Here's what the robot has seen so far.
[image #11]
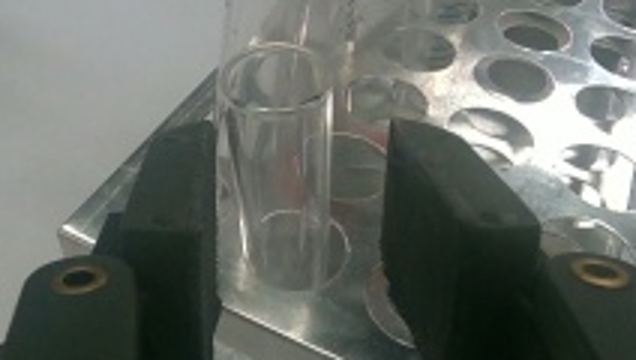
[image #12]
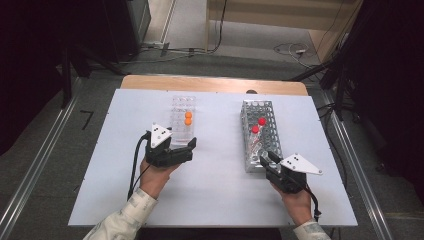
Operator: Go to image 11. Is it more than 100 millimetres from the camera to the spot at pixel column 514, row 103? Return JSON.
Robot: {"estimate": true}
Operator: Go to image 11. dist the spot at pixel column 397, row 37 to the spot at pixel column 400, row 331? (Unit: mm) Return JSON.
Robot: {"estimate_mm": 83}
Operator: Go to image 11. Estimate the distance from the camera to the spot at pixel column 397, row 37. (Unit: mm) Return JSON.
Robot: {"estimate_mm": 166}
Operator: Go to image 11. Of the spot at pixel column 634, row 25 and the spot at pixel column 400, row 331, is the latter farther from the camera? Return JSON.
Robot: {"estimate": false}
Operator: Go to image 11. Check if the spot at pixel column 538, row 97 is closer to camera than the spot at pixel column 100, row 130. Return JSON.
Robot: {"estimate": true}
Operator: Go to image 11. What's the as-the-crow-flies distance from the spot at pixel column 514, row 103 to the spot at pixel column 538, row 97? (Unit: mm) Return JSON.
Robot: {"estimate_mm": 7}
